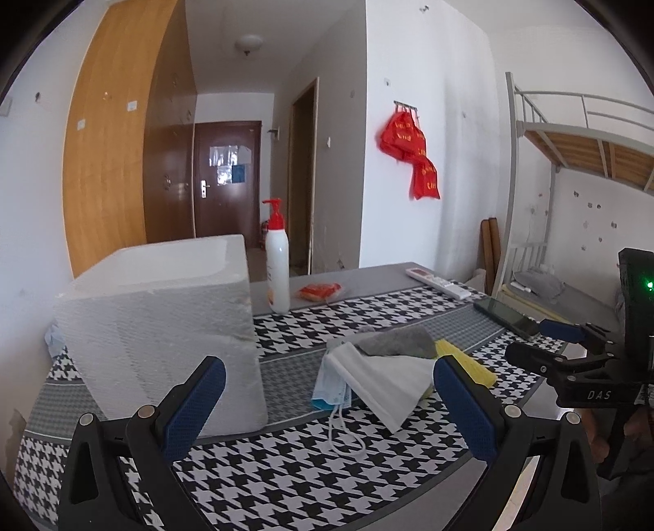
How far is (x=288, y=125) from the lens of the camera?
2.573 m

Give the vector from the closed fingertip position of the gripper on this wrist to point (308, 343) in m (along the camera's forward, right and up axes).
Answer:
(0.238, -0.031, -0.053)

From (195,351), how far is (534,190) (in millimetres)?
2612

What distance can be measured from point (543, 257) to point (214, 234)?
164.25 inches

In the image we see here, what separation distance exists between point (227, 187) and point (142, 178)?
8.591ft

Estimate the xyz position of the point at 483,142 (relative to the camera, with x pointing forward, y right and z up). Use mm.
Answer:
(1733, 1432, 1313)

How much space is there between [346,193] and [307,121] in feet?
4.997

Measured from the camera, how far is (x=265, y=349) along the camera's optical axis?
35.0cm

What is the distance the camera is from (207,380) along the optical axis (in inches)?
3.38

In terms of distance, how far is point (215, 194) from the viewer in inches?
131.73

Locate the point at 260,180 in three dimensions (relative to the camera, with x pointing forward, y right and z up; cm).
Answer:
(357.0, -106.3, 160.6)

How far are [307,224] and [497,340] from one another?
259.0 centimetres

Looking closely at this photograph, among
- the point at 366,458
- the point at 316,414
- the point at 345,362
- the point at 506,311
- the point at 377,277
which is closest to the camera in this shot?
the point at 366,458

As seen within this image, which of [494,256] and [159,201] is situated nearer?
[159,201]

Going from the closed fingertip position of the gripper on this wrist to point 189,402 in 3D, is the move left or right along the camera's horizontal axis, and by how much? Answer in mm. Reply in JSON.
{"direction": "left", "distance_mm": 49}

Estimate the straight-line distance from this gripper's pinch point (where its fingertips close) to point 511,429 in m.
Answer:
0.097

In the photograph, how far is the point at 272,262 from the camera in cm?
41.3

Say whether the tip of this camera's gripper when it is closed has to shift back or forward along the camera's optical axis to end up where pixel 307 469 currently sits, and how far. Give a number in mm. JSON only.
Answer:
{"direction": "forward", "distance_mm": 50}

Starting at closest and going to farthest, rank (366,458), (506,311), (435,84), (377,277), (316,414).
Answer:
(366,458), (316,414), (506,311), (377,277), (435,84)

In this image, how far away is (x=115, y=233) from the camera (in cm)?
100.4

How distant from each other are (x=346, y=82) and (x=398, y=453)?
6.523ft

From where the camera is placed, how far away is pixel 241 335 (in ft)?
0.571

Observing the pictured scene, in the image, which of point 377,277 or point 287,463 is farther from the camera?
point 377,277

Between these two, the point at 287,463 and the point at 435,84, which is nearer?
the point at 287,463

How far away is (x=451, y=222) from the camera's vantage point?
185.2 centimetres

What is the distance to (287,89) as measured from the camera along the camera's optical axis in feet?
8.219

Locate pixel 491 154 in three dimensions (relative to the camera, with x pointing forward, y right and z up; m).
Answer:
(1.823, 1.579, 1.264)
